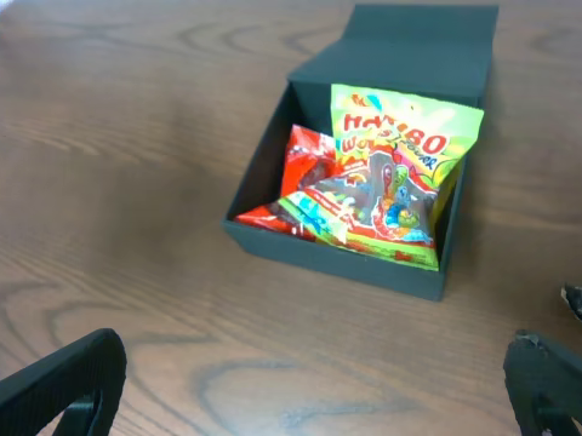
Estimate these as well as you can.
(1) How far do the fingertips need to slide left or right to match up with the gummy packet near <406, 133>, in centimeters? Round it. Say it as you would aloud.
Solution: right eight centimetres
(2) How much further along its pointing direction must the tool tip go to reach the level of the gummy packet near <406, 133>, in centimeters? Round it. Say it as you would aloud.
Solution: twenty-seven centimetres
